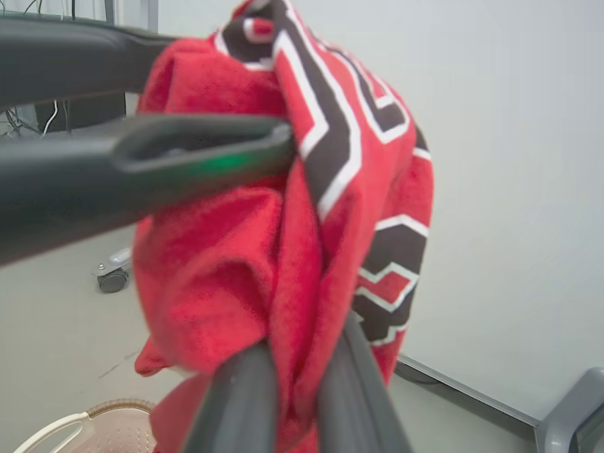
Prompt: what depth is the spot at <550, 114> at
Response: 42.3cm

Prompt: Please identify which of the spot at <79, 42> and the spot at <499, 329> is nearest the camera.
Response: the spot at <79, 42>

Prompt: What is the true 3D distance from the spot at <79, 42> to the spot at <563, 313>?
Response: 64.9cm

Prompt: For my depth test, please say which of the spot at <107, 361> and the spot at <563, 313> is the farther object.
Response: the spot at <107, 361>

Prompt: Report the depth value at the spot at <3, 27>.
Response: 6.7cm

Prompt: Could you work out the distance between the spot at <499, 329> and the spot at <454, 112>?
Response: 36.8cm

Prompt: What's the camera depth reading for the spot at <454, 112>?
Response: 47.4cm

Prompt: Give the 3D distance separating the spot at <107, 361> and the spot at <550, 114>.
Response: 83.4cm

